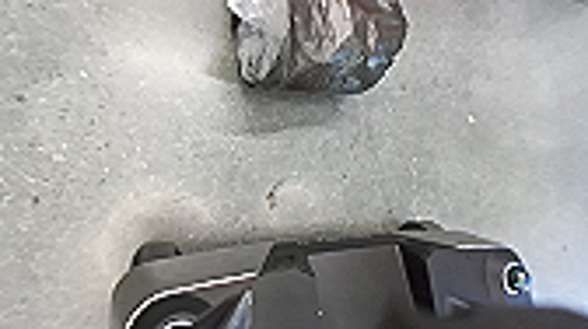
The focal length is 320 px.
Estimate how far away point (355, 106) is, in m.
0.825
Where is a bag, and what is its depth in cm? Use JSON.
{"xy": [323, 43], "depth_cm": 55.4}
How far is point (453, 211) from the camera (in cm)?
93.1
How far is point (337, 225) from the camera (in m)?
0.766
